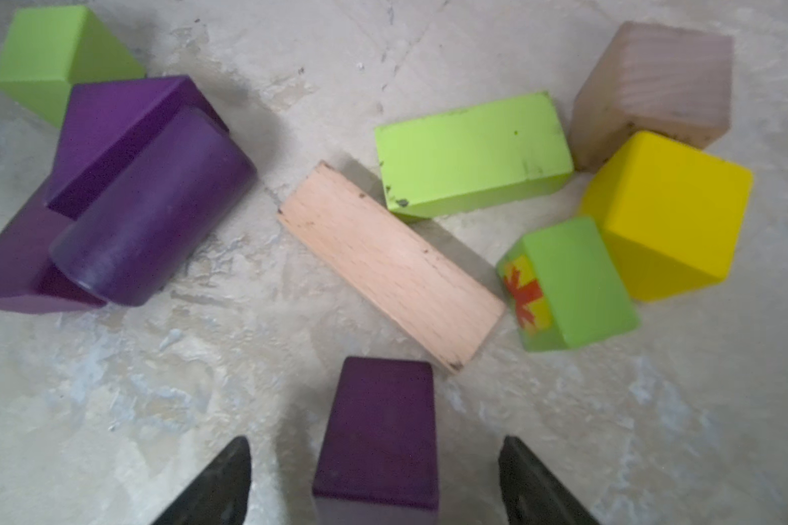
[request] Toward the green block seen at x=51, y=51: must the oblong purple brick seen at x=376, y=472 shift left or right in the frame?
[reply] left
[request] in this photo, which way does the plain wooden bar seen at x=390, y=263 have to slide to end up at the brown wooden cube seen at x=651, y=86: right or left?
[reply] right
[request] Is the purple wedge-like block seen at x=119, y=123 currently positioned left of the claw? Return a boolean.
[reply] true
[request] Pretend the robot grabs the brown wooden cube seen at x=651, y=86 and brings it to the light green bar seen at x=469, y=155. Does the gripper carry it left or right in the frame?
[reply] left
